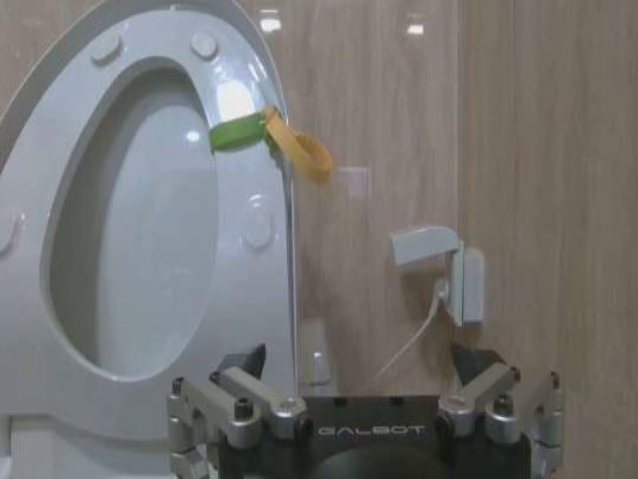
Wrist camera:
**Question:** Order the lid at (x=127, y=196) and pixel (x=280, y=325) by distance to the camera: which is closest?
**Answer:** That's pixel (x=280, y=325).

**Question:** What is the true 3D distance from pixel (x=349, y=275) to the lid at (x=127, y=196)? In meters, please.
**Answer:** ~0.43 m

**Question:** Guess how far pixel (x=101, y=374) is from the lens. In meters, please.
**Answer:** The camera is 0.44 m from pixel (x=101, y=374).

